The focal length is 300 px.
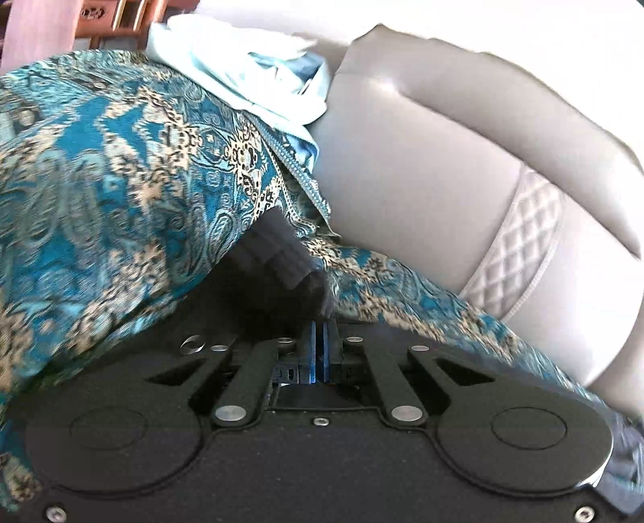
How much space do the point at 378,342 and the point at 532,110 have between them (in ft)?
1.48

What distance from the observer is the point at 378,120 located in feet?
1.32

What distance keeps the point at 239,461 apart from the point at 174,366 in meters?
0.04

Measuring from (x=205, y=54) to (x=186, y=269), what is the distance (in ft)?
0.95

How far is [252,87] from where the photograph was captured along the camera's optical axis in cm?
34.0

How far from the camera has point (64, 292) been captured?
145 mm

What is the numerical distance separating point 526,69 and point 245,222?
18.32 inches

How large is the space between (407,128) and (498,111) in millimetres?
151

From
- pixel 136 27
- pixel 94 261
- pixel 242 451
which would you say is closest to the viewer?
pixel 242 451

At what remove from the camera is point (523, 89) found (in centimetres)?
32.7

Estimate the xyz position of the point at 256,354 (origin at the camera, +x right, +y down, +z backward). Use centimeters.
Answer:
(-2.0, 3.2, -8.9)

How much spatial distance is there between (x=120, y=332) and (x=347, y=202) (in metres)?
0.33

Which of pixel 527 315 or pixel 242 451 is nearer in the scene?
pixel 242 451

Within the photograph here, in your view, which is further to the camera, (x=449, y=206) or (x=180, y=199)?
(x=449, y=206)

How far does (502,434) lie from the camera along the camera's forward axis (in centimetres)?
4.6

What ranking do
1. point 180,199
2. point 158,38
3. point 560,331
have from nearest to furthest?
point 180,199 < point 158,38 < point 560,331

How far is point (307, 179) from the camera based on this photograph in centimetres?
38.6

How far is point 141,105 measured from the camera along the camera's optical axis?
0.23 metres

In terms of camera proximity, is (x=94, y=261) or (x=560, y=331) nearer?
(x=94, y=261)

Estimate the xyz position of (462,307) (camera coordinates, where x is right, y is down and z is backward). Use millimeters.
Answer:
(198, 75, -385)

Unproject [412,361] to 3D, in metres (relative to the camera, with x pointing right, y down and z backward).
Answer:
(0.029, 0.034, -0.087)

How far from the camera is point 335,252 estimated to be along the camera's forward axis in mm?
412

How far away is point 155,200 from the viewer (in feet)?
0.73
